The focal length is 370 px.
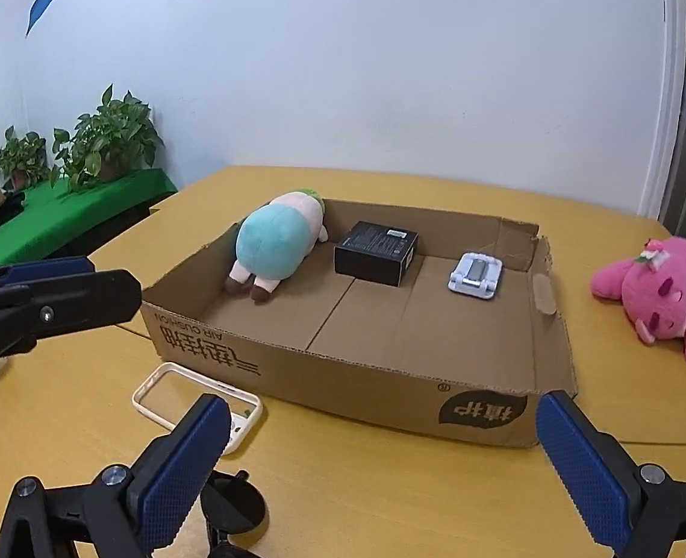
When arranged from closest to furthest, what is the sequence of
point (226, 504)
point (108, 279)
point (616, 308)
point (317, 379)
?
point (108, 279) < point (226, 504) < point (317, 379) < point (616, 308)

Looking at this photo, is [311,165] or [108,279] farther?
[311,165]

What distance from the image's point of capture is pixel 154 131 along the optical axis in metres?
1.187

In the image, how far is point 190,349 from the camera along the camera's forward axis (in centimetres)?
36.4

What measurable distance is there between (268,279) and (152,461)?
0.420 m

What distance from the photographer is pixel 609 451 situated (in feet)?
0.216

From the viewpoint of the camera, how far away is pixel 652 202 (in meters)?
0.748

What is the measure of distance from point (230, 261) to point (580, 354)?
0.485 meters

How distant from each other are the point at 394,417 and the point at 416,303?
0.650 ft

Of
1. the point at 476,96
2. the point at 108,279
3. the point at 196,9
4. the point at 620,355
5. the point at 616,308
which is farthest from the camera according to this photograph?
the point at 196,9

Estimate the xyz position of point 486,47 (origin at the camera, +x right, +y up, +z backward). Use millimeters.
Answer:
(342, 584, -745)

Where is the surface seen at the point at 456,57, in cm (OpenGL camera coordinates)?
(27.2, 56.5, -78.7)

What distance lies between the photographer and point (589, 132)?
0.751 metres

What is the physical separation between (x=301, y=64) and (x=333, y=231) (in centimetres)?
62.4

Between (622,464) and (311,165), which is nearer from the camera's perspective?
(622,464)

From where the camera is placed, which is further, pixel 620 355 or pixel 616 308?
pixel 616 308

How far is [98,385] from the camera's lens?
1.213 feet

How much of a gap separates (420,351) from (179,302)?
0.296 m

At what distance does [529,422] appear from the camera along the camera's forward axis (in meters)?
0.261

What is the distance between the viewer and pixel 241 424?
32.8 centimetres

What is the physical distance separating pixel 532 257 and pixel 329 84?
2.432 feet

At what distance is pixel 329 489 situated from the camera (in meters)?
0.272

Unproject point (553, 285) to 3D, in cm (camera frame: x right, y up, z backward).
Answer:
(32.4, -1.0, -50.7)
